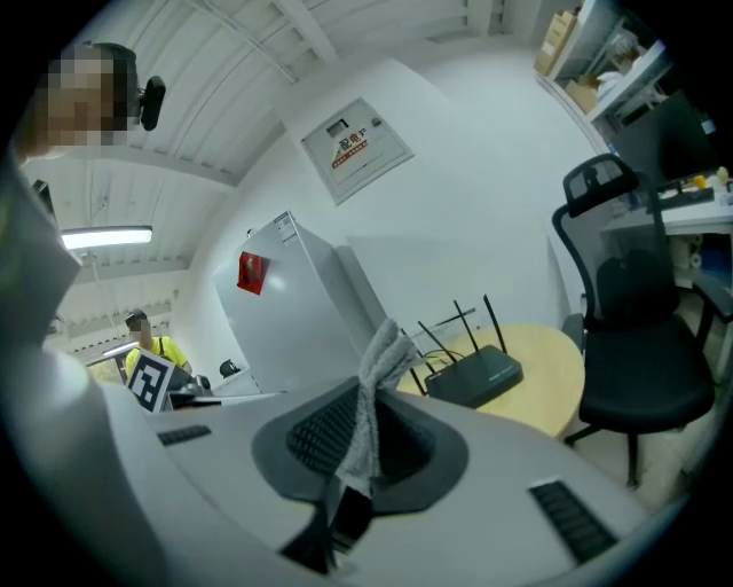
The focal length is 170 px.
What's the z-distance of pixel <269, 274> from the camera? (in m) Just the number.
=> 0.627
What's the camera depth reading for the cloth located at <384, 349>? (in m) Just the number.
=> 0.113
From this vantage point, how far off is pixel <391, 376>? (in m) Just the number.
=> 0.103
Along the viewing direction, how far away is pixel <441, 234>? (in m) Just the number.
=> 0.746
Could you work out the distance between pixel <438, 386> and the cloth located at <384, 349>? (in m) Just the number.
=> 0.452
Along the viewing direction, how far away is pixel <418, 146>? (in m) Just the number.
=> 0.706
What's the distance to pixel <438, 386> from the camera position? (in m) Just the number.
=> 0.443
